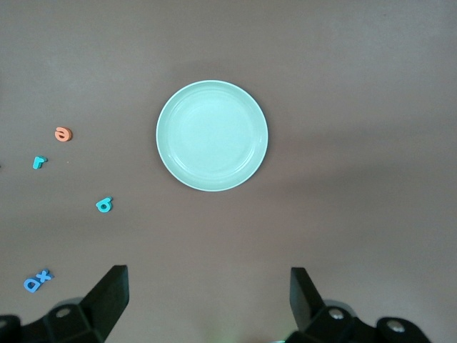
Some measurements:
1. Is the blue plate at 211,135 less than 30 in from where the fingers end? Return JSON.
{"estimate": true}
